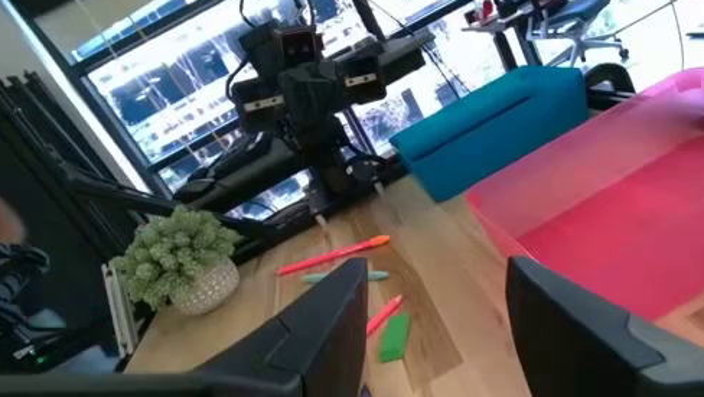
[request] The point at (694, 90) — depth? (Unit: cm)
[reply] The depth is 42.6cm.
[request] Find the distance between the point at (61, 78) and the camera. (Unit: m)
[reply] Looks like 3.319m.
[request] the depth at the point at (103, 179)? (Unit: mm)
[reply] That's 779mm.
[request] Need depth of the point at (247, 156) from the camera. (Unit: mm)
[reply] 1296mm from the camera.
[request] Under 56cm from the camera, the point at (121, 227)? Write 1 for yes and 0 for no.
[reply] 0
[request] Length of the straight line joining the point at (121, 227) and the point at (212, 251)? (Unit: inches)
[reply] It's about 8.6in.
